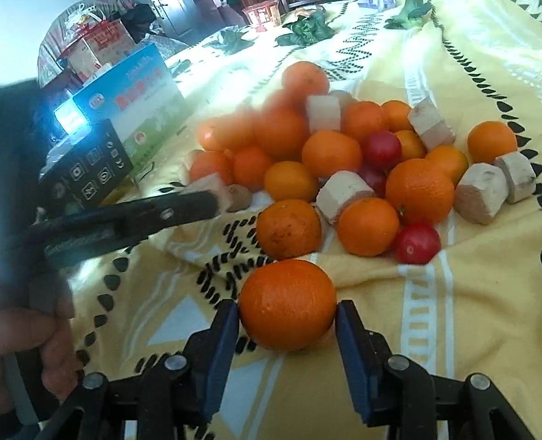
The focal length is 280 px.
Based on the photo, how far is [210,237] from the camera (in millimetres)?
220

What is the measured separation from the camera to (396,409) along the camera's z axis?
57 mm

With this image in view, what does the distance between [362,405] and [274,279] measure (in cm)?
6.2

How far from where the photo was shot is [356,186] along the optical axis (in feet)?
0.56

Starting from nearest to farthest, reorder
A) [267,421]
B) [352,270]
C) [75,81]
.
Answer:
[267,421] → [352,270] → [75,81]

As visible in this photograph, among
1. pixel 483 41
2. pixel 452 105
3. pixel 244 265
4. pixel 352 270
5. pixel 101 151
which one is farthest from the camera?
pixel 483 41

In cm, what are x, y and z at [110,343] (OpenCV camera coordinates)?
(-12.2, 8.9, 17.3)

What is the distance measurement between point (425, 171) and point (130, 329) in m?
0.21

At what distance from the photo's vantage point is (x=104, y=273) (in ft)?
0.73

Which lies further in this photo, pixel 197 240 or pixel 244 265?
pixel 197 240

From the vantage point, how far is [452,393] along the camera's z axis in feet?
0.19

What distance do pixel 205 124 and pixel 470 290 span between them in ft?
0.88

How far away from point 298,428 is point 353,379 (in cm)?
4.5

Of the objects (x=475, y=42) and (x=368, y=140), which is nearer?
(x=368, y=140)

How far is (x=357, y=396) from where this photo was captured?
0.231 feet

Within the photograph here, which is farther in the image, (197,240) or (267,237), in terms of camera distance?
(197,240)

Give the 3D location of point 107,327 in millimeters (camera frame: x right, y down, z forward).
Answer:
(-132, 83, 187)

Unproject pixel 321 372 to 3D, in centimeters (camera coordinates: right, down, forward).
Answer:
(2.3, 7.1, 11.7)

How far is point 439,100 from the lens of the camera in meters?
0.23

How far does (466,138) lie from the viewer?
0.18m

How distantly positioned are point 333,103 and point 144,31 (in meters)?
2.32

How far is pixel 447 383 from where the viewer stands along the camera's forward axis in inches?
2.45

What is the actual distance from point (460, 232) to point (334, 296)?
9.6 cm
